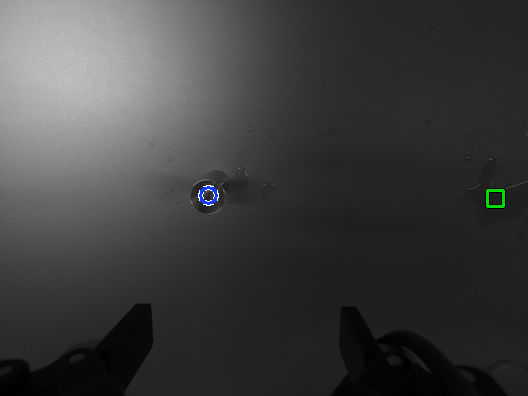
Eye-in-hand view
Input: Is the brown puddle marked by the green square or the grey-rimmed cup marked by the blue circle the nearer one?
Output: the grey-rimmed cup
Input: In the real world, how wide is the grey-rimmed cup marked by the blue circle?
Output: 4.8 cm
